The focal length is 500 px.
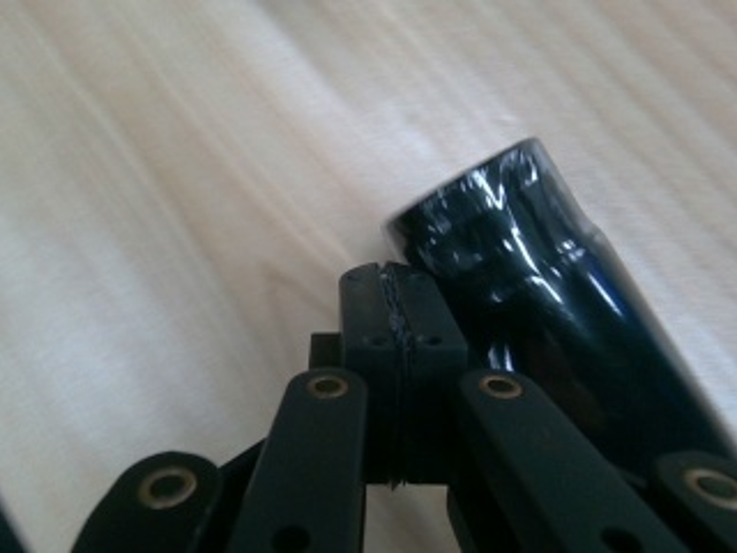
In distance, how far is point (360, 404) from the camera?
6.7 centimetres

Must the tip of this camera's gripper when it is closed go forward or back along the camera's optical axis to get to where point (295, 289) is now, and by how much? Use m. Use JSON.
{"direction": "forward", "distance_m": 0.021}

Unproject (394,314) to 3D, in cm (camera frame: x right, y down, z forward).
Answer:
(0.4, 0.7, 8.8)

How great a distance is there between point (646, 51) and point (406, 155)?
0.218 ft

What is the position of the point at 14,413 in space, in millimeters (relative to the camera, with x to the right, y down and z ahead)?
(-102, 39, 137)

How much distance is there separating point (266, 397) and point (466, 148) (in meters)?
0.085

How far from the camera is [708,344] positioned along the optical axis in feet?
0.409

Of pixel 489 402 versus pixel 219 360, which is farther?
pixel 219 360

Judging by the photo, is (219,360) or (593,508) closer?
(593,508)

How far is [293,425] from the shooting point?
0.206ft

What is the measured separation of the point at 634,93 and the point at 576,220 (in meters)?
0.063

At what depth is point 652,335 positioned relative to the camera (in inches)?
3.59

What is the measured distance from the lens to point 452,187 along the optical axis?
0.298 feet

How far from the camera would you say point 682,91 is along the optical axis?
131 millimetres

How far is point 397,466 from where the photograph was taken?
3.10 inches

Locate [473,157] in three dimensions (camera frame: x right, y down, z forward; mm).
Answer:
(27, -31, 133)

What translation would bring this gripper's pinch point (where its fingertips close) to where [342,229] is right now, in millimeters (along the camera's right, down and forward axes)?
(-10, -19, 22)

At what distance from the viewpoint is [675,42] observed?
13.2 cm

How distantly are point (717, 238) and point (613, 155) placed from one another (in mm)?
32

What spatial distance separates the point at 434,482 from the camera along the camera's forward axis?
7.9 centimetres

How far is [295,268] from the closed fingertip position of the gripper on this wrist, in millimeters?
32

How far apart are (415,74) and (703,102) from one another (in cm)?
7.3

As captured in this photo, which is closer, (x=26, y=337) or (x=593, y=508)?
(x=593, y=508)

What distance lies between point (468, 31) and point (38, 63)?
0.424 feet

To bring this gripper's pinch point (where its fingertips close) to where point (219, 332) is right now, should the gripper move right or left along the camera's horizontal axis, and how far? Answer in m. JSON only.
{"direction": "left", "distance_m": 0.043}
